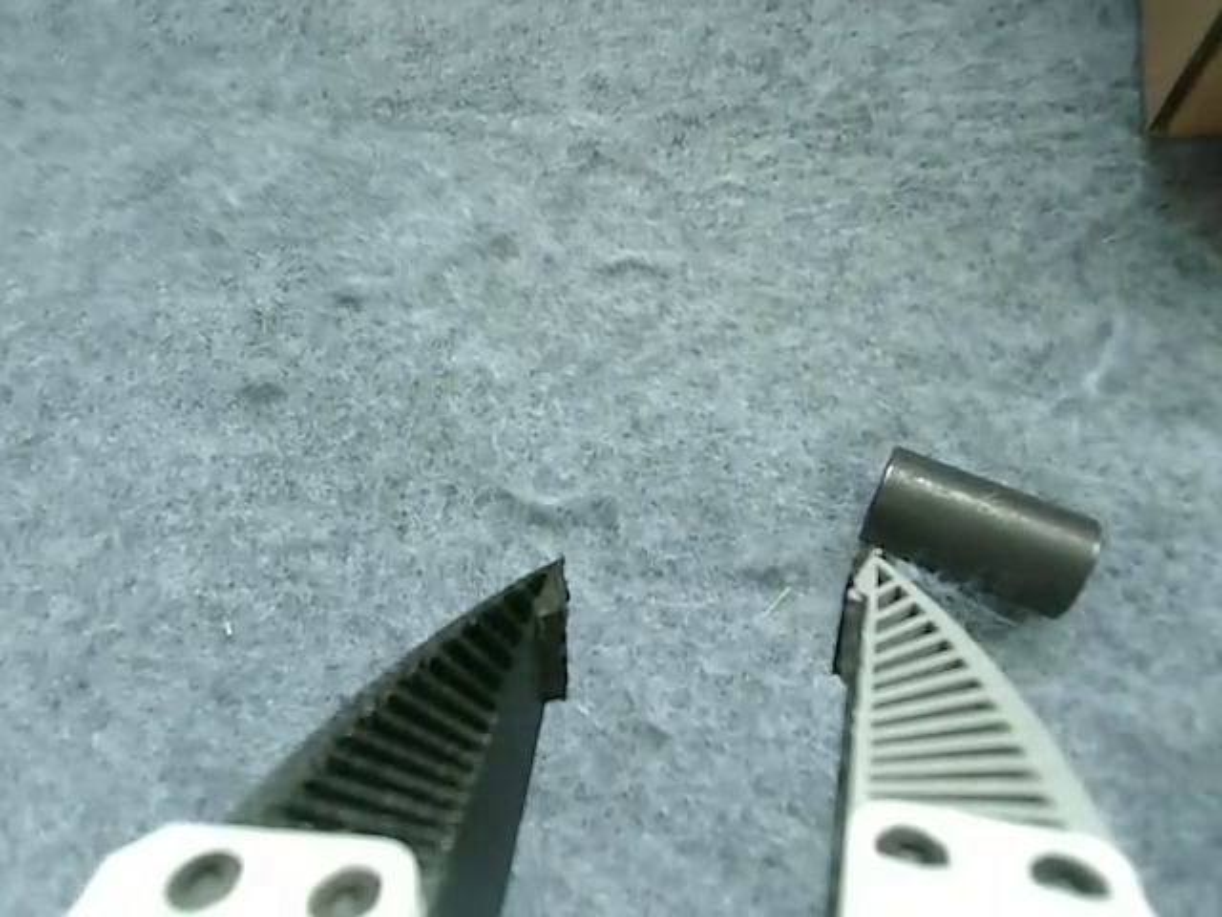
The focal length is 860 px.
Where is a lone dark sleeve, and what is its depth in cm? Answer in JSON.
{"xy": [978, 533], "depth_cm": 14.0}
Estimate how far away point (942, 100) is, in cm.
17.7
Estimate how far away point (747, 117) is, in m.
0.18
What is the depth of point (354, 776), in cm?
8.8
